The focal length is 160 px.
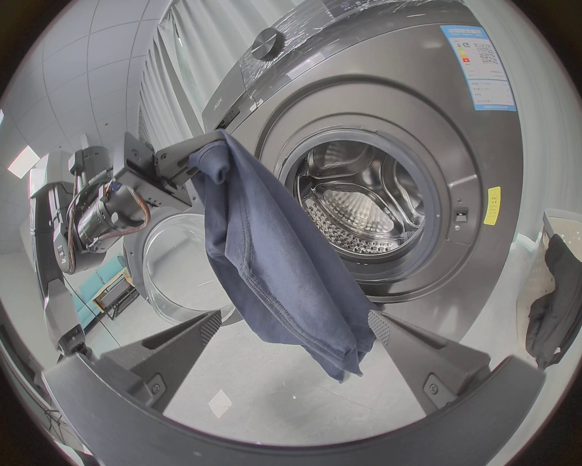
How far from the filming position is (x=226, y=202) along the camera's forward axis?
0.158m

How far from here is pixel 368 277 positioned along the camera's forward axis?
0.323 metres

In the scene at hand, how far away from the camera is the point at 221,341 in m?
0.669

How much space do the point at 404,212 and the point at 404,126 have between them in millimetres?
396

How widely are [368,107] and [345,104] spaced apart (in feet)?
0.109

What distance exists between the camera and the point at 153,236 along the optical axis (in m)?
0.312

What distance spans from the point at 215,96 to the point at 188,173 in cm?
29.6

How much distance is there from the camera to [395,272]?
27.3cm

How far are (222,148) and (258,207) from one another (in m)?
0.066

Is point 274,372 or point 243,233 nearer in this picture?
point 243,233

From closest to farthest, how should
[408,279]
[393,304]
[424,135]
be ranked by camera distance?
1. [424,135]
2. [408,279]
3. [393,304]

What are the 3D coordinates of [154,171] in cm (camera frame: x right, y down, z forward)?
(-14.6, -6.4, 12.7)

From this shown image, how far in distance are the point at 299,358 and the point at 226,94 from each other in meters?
0.820

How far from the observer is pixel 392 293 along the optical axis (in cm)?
30.4

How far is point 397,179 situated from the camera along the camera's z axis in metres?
0.415

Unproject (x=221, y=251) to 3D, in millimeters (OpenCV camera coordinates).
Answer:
(-78, 21, 164)

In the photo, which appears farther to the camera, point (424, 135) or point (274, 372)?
point (274, 372)

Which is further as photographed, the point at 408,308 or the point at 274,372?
the point at 274,372

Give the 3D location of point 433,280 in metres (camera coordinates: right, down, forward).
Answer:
(0.267, 0.091, 0.225)

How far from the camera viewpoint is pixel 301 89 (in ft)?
0.611

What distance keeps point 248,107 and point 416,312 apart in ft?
1.873

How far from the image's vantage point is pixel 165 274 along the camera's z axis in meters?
0.347

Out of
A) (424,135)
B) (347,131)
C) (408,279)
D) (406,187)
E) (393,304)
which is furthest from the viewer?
(406,187)
